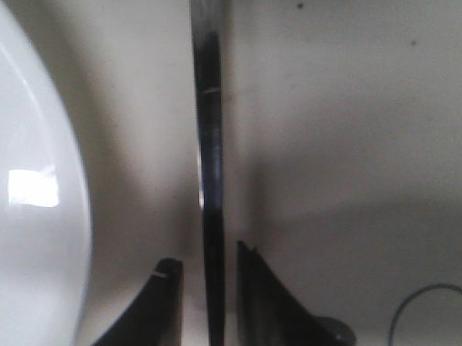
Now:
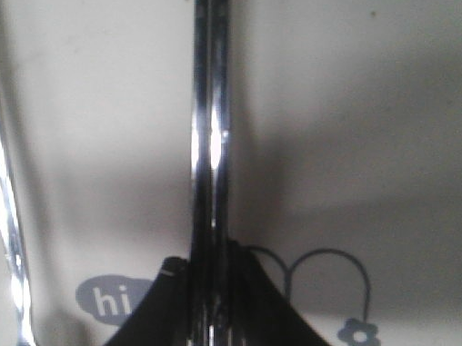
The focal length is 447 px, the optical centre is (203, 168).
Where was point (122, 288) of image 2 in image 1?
hidden
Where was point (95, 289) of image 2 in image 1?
hidden
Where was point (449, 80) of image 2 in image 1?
out of view
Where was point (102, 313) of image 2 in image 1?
out of view
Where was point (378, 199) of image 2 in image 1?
out of view
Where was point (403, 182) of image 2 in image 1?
out of view
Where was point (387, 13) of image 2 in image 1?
out of view
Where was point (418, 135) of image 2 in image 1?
out of view
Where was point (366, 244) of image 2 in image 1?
out of view
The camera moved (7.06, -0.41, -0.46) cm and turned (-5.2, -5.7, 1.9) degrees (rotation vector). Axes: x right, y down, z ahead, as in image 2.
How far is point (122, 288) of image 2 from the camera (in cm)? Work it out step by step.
Same point in image 1: hidden, so can't triangulate
Depth ≈ 14.1 cm
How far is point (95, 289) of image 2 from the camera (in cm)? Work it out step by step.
Same point in image 1: hidden, so can't triangulate
Depth ≈ 14.3 cm
